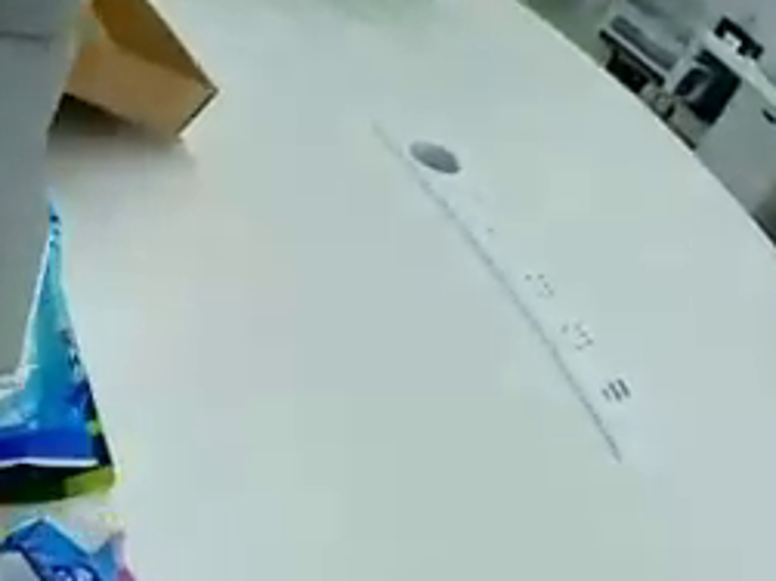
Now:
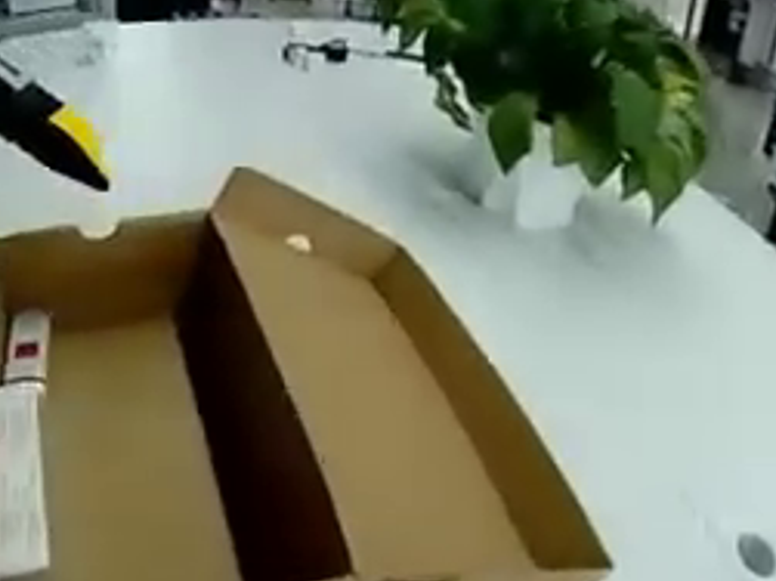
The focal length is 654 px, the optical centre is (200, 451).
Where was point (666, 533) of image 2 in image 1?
[323, 125]
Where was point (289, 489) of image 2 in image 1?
out of view
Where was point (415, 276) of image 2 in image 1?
out of view
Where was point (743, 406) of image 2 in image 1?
[451, 82]
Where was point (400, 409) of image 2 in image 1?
hidden
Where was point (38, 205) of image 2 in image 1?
out of view
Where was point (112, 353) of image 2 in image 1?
out of view
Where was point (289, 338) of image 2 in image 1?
out of view
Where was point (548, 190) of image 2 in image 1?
out of view
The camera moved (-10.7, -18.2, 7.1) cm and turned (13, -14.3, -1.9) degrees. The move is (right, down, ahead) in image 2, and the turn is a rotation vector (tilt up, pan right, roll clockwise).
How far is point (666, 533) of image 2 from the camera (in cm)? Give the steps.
Match in image 1: (323, 125)
Lens distortion: too large to triangulate
Estimated depth ≈ 34.4 cm
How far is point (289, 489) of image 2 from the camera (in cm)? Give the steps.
Match in image 1: out of view, so can't triangulate
Estimated depth ≈ 29.9 cm
